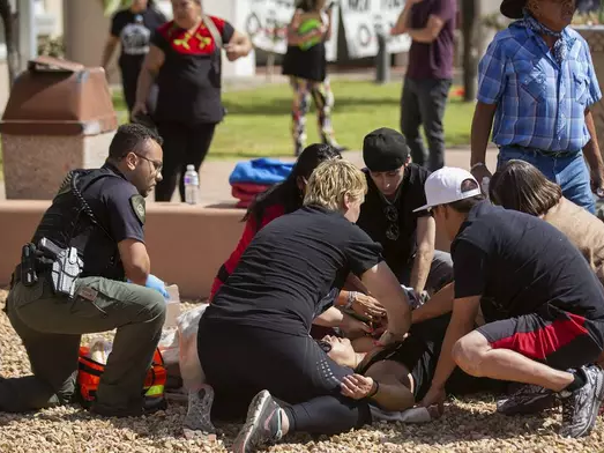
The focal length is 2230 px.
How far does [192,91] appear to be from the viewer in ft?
47.7

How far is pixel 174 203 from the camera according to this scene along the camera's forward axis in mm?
13625

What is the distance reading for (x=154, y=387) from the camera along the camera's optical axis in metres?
9.66

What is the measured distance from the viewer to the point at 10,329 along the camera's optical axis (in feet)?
39.2

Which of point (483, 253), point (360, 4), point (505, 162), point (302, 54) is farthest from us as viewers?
point (360, 4)

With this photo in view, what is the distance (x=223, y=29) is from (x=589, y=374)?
6.59 meters

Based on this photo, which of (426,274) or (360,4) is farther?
(360,4)

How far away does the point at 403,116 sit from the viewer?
55.8 ft

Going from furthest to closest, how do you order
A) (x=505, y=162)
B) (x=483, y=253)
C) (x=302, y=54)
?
(x=302, y=54) → (x=505, y=162) → (x=483, y=253)

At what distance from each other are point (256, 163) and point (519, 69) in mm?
3224

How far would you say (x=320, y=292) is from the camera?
29.4 ft

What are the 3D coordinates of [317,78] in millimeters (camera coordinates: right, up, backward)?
(134, 1324, -19897)

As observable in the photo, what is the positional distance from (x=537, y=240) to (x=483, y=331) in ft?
1.36

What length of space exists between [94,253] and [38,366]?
71 centimetres

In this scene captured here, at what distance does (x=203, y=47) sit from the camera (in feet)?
48.2

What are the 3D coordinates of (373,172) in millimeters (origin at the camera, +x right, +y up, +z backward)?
(329, 246, -10232)

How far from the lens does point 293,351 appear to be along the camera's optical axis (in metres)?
8.66

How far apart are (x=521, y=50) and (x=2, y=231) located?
4409 millimetres

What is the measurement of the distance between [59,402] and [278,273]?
1.41 meters

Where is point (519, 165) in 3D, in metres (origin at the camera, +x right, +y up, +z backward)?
(0.90, 0.25, -9.25)

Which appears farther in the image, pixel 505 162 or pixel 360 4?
pixel 360 4

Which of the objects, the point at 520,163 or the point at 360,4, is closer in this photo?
the point at 520,163

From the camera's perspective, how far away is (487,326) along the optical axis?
8.81m
